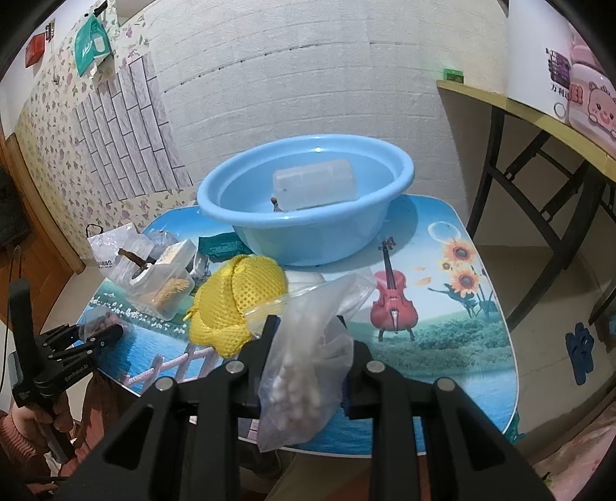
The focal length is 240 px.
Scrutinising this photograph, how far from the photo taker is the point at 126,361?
7.69 inches

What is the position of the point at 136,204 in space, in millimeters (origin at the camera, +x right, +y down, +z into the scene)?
(-837, -276, 921)

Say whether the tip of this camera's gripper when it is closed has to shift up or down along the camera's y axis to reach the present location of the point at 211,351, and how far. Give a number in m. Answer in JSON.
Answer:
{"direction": "down", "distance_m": 0.051}

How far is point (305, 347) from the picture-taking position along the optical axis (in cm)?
8.4

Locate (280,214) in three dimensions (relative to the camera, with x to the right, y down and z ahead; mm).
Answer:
(-19, -34, 174)

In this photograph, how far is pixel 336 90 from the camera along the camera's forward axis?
1.807ft

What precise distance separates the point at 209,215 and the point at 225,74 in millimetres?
638

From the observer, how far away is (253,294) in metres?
0.172

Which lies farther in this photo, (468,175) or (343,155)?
(468,175)

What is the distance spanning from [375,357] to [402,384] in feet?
0.407

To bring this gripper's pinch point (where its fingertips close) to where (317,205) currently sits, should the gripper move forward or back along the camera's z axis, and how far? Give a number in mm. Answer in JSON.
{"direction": "forward", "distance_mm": 48}

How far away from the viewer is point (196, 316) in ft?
0.626

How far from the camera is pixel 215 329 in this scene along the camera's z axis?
0.171 meters

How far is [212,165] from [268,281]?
757 millimetres

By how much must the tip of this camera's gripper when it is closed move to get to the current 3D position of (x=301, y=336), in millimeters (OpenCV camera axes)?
(-3, -6, -39)

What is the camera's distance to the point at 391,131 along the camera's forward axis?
61.4cm

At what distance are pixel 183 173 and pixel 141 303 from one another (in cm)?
75.3

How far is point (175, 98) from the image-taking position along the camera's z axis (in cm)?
57.4

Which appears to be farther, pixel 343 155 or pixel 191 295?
pixel 343 155

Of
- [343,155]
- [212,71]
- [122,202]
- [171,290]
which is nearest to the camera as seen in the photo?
[171,290]

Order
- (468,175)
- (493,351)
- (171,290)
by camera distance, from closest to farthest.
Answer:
(493,351), (171,290), (468,175)

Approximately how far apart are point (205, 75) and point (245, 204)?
58.3cm

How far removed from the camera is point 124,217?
992 mm

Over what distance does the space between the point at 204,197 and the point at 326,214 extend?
139mm

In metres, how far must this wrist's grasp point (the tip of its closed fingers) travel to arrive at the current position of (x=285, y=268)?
0.144

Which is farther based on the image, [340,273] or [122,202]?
[122,202]

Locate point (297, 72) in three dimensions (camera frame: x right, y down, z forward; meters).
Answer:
(-0.024, -0.538, 0.520)
